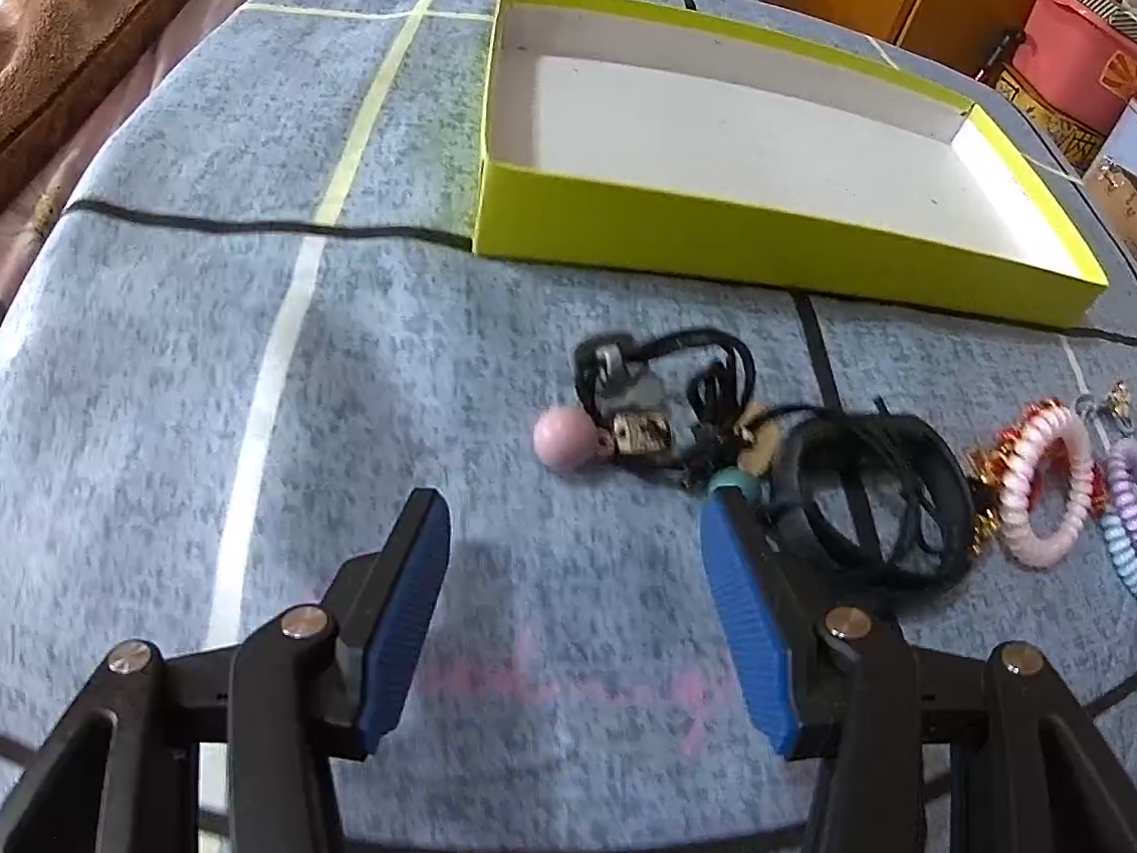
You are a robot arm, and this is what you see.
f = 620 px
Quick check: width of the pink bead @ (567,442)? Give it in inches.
The real width of the pink bead @ (567,442) is roughly 0.6 in.
